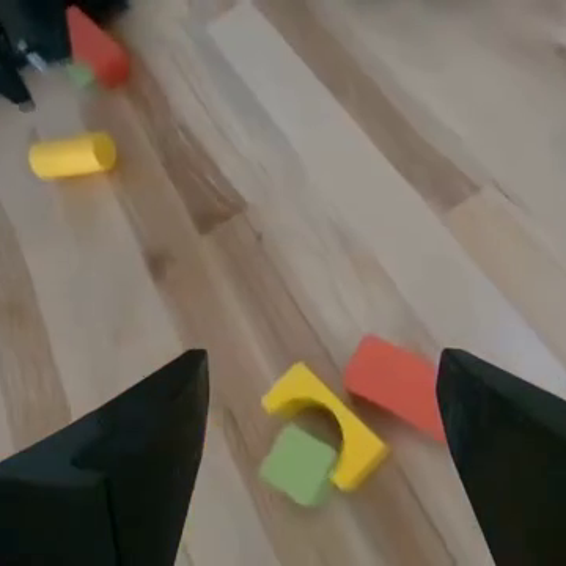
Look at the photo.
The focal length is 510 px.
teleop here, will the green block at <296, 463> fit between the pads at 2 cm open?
no
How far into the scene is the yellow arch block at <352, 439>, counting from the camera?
24.6 cm
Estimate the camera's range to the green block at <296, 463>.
24.9 cm
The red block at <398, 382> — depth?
25.0 cm
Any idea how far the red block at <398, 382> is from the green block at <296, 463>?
6.3 cm
